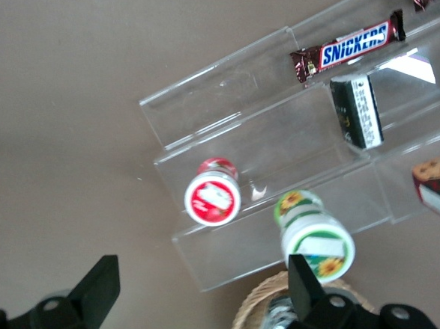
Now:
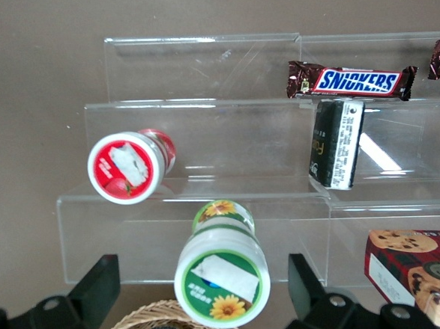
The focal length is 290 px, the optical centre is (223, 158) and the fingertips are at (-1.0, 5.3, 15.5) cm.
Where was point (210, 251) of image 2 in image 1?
[303, 236]
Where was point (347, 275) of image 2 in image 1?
[407, 206]
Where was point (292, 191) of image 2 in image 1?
[338, 161]
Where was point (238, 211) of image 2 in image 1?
[305, 196]
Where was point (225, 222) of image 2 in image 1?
[301, 211]
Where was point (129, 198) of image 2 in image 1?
[225, 219]
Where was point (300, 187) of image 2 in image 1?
[343, 154]
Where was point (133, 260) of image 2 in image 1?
[242, 259]
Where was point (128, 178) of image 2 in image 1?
[218, 206]
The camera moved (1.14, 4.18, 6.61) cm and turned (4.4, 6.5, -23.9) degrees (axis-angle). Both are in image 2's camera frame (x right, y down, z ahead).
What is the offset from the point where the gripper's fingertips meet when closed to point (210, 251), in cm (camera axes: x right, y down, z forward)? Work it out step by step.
Match in image 1: (303, 236)
Lens distortion: small
Corrected for the turn = (303, 236) rotated by (-4.4, -6.5, 23.9) degrees = (228, 278)
Disparity in y = 278 - 251 = 27 px
Pixels from centre = 278 - 158 = 120 px
Depth = (focal length * move down - pixels from centre * move ahead) / disparity = (290 * 4.18 - 120 * 6.61) / 27 = (1212.2 - 793.2) / 27 = 419 / 27 = 15.5 cm
Right of the camera = (x - centre x) * depth / focal length = (210 - 223) * 15.5 / 290 = -0.7 cm
Down from the camera = (y - centre y) * depth / focal length = (251 - 158) * 15.5 / 290 = 5.0 cm
From the fingertips = (right, down, depth) - fingertips = (-0.7, 5.0, 15.5) - (-1.0, 5.3, 15.5) = (0.3, -0.3, 0.0) cm
Is that point where the fingertips would close? yes
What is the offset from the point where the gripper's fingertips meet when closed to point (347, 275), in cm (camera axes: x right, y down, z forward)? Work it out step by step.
Match in image 1: (407, 206)
Lens distortion: small, but the point shifts too little to triangulate reliably
Depth ≈ 25.2 cm
Right of the camera ≈ 10.9 cm
Down from the camera ≈ 10.3 cm
From the fingertips = (right, down, depth) - fingertips = (10.9, 10.3, 25.2) - (-1.0, 5.3, 15.5) = (11.9, 5.0, 9.7) cm
Is that point where the fingertips would close? no
